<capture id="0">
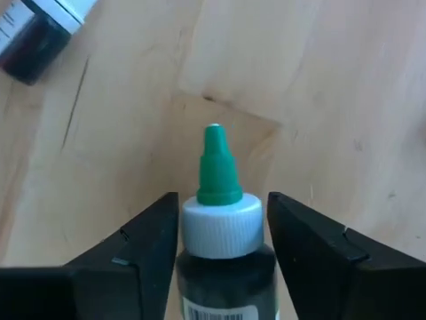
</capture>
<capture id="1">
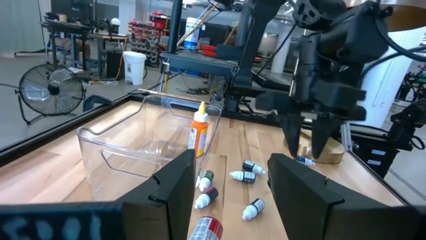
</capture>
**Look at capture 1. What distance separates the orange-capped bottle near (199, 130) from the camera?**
34.9 cm

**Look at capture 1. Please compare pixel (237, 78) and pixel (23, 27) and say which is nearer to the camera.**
pixel (237, 78)

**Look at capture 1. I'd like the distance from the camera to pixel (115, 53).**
205.1 cm

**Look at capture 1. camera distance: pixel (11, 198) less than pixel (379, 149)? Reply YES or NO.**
YES

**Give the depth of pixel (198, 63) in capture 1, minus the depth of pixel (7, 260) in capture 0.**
65.0 cm

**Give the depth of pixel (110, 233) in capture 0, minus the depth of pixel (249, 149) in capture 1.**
-32.2 cm

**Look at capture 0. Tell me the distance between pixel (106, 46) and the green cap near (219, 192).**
6.6 cm

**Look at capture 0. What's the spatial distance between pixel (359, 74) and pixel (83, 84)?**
10.4 cm

